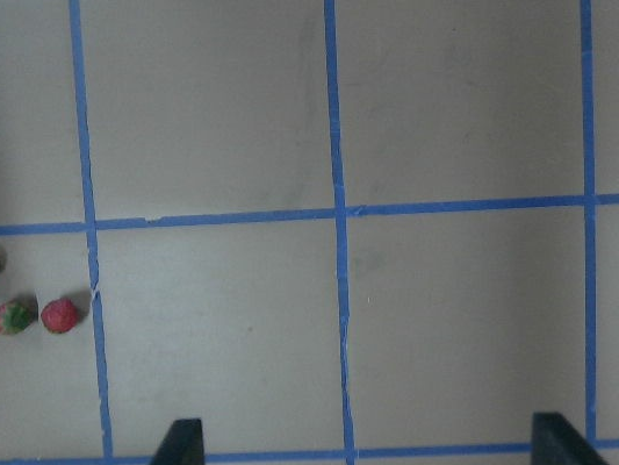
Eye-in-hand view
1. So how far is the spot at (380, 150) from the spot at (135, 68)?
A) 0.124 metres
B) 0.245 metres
B) 0.245 metres
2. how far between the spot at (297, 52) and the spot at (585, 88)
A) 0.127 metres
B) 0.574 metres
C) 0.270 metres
C) 0.270 metres
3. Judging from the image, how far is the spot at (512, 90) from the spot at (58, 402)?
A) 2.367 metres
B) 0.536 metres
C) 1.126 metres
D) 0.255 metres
B) 0.536 metres
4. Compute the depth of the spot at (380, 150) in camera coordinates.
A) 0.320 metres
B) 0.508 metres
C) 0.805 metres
B) 0.508 metres
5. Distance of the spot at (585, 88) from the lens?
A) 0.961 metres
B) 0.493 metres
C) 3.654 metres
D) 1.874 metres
B) 0.493 metres
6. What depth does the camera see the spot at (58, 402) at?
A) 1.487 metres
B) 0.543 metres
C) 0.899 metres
B) 0.543 metres
